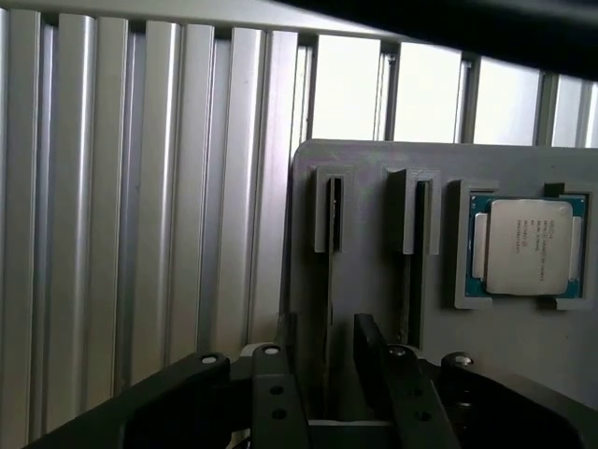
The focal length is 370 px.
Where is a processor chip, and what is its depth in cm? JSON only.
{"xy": [528, 259], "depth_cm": 16.2}
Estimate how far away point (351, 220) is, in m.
0.173
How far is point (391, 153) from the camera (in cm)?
17.3
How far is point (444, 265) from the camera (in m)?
0.175
